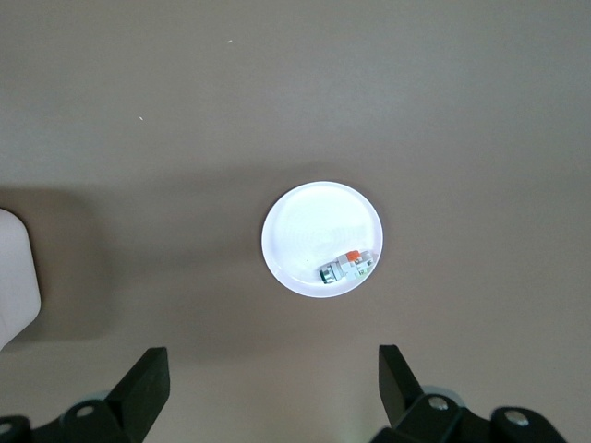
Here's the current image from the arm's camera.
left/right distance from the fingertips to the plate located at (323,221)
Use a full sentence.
The off-center distance of the plate from the gripper centerline is 5.4 cm to the right.
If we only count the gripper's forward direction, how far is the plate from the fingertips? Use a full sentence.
The forward distance from the fingertips along the tool axis to the plate is 39.1 cm.
